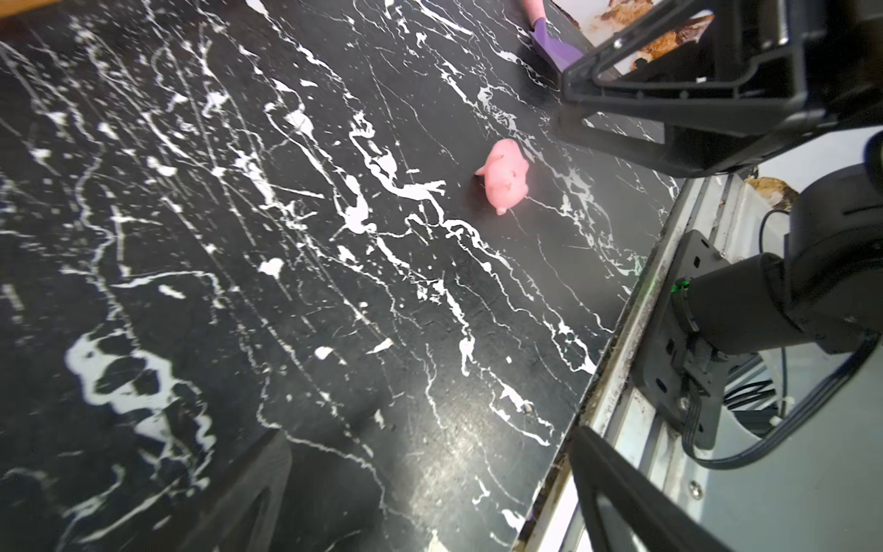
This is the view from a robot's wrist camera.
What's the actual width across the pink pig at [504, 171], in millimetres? 36 millimetres.
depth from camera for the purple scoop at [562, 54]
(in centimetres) 35 centimetres.
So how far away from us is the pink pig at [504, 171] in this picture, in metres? 0.22 metres.
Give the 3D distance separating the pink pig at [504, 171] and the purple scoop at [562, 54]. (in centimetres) 23 centimetres.
